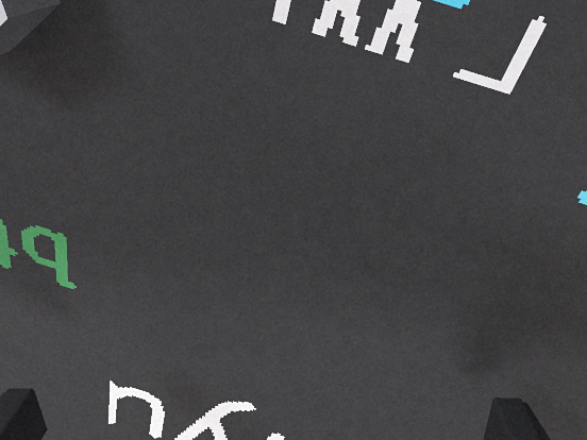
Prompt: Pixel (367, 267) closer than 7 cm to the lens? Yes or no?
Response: No

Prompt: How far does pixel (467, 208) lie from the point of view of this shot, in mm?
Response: 89 mm

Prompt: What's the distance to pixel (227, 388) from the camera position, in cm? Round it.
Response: 13 cm

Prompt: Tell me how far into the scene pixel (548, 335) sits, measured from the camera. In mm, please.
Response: 101 mm

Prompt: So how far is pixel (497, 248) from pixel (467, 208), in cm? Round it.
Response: 1 cm

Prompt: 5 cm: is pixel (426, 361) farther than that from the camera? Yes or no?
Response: Yes

